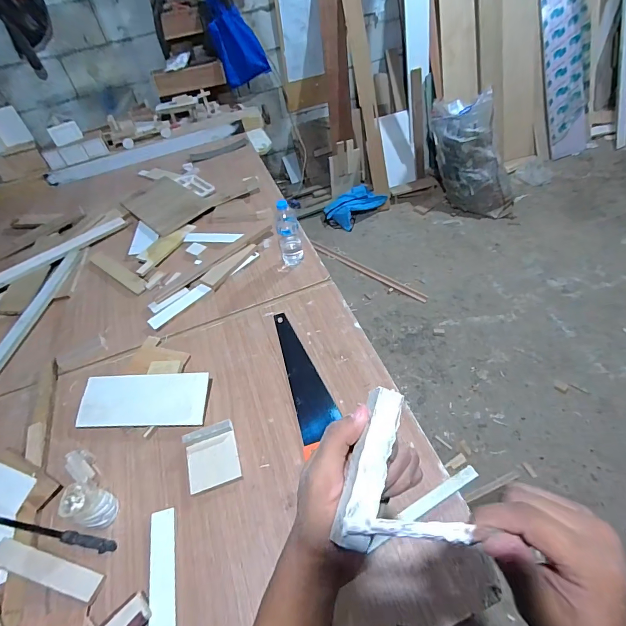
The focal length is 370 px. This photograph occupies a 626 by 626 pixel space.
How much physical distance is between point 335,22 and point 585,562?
2.737 m

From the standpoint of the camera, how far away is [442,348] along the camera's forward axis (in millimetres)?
1769

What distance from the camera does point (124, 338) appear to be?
1.041 m

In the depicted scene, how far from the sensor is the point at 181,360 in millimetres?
960

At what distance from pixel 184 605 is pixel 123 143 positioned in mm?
1821

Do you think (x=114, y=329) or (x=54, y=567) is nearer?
(x=54, y=567)

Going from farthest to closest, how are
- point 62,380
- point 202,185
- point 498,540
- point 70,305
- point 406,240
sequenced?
1. point 406,240
2. point 202,185
3. point 70,305
4. point 62,380
5. point 498,540

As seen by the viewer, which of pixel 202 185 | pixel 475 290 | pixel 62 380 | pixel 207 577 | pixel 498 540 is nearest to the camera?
pixel 498 540

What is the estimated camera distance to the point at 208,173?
156.3 cm

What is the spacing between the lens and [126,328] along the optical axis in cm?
106.6

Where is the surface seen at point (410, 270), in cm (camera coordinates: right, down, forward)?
(57.2, -25.1, 216.0)

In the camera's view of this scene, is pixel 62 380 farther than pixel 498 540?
Yes

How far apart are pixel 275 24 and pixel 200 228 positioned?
1.672m

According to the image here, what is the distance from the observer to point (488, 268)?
81.37 inches

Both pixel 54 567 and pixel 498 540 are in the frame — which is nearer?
pixel 498 540

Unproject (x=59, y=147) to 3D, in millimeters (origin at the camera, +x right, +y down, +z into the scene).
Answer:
(-1157, -759, 1671)

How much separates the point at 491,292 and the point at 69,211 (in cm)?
200.7

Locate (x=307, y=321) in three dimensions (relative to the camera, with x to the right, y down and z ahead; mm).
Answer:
(-14, 22, 1008)

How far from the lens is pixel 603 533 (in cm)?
22.5

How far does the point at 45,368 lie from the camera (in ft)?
3.285

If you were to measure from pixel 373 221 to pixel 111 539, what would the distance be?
2.190 meters

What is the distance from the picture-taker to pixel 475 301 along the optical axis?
197.9 cm

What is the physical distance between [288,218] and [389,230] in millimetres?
1469
